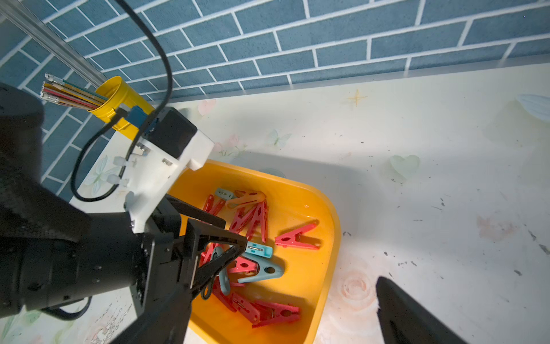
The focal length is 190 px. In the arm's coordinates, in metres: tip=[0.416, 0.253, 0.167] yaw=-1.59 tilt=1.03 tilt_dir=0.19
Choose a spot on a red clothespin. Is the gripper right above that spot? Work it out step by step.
Red clothespin: pixel (276, 313)
Going straight down, the gripper lands at: (324, 296)
Gap right in the picture ~ -0.054 m
Gap up in the picture ~ -0.016 m
Picture right, in the arm's axes = (cos(yaw), sin(yaw)) = (cos(-1.59), sin(-1.59)) = (-0.019, -1.000)
Picture up, in the arm's axes = (-sin(yaw), cos(yaw)) = (1.000, -0.019)
Move = gap right * picture right + gap up * picture up = -0.054 * (-0.019, -1.000) + (-0.016) * (1.000, -0.019) = (-0.015, 0.054) m
New position = tip + move = (0.416, 0.253) + (-0.015, 0.054) = (0.401, 0.307) m
Distance to move = sqrt((-0.015)**2 + 0.054**2) = 0.056 m
Lined up (within 0.02 m)? 0.056 >= 0.02, so no
